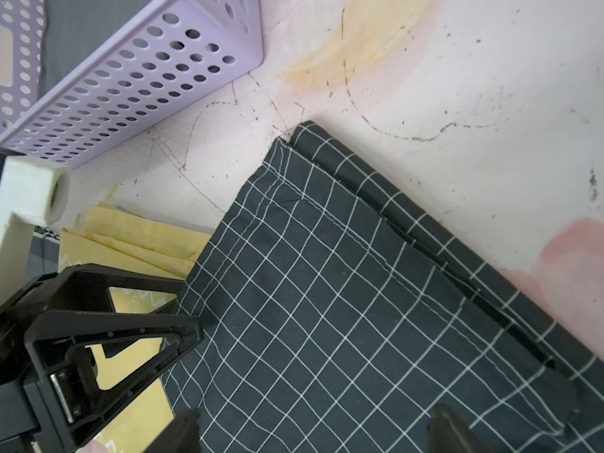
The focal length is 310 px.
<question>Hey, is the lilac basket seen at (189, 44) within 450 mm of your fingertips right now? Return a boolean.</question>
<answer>True</answer>
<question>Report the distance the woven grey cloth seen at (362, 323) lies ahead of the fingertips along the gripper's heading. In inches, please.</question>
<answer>3.1 in or so.</answer>
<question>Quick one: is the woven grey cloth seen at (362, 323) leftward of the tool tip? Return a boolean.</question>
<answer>False</answer>
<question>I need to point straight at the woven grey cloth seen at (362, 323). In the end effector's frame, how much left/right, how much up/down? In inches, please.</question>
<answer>You'd move 1.1 in right and 1.1 in down.</answer>
